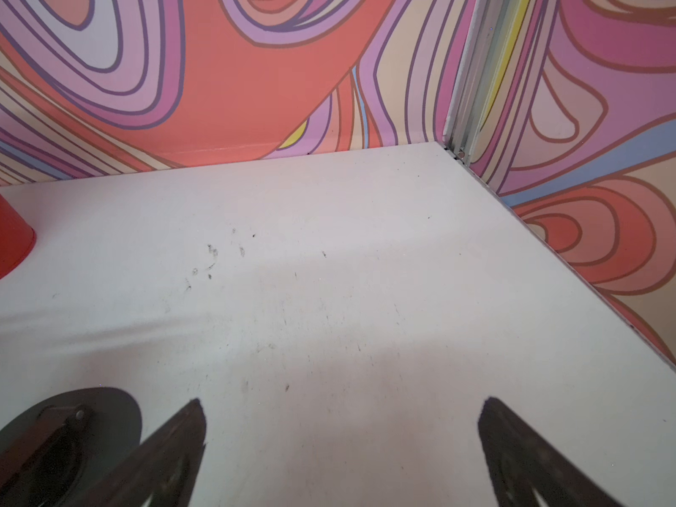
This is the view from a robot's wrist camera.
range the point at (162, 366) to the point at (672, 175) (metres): 0.39
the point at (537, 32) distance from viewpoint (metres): 0.30
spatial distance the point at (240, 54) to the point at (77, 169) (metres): 0.26
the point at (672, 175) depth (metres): 0.20
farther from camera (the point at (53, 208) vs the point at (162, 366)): point at (53, 208)
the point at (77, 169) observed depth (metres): 0.38
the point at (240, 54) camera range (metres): 0.34
